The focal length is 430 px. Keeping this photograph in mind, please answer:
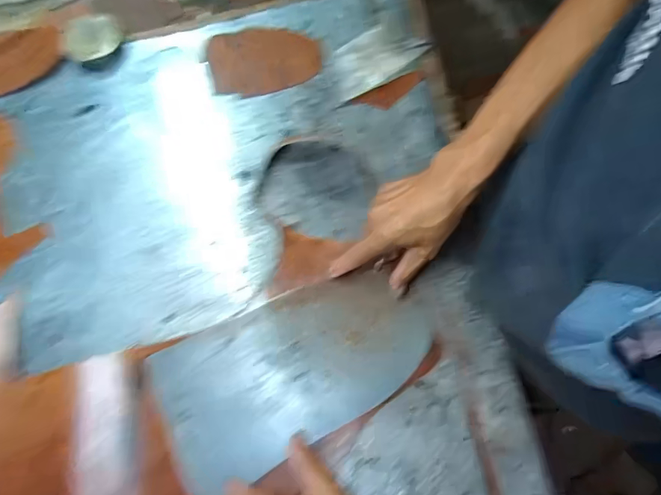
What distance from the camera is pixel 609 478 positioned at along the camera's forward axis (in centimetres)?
113.2

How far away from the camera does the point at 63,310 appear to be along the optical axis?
1.591 ft

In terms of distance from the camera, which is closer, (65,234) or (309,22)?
(65,234)

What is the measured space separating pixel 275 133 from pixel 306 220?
0.125 meters

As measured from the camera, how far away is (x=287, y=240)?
497 mm

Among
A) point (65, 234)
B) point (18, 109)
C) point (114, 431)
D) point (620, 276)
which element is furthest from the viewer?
point (18, 109)

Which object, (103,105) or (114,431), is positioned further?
(103,105)

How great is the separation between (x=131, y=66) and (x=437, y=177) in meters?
0.443

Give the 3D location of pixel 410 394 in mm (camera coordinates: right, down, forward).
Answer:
(82, 152, 444)

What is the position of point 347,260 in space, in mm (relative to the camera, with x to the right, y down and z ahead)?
(17, 13, 440)

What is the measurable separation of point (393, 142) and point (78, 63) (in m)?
0.434

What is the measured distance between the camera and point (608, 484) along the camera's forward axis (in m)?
1.134

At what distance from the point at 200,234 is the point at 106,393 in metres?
0.196

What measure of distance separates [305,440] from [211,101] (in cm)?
42.9

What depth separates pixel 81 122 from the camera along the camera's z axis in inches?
21.74

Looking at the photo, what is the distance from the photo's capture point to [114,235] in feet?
1.656

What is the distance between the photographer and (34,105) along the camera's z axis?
55.9 cm

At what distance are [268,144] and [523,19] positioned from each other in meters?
1.459

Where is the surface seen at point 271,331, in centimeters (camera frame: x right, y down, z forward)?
(-6.4, 9.2, 46.5)

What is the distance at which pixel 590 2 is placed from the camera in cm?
35.2

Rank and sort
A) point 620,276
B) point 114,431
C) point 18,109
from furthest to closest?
point 18,109
point 114,431
point 620,276

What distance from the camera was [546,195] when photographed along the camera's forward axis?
33.2cm

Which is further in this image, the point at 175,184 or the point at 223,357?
the point at 175,184
